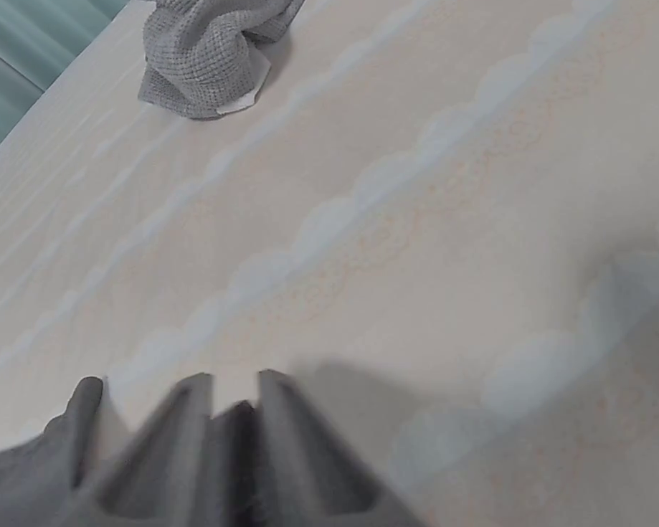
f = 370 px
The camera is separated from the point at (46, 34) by 92.8 centimetres.
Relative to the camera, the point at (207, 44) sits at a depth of 15.9 centimetres.
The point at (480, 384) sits 9.4 centimetres from the camera.
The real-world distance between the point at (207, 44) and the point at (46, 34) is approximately 141.9 centimetres.
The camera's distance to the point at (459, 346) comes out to 10.0 centimetres.
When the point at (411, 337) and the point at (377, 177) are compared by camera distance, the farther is the point at (377, 177).
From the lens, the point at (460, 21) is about 14.5 centimetres away.
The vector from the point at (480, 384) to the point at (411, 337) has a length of 2.2 centimetres.
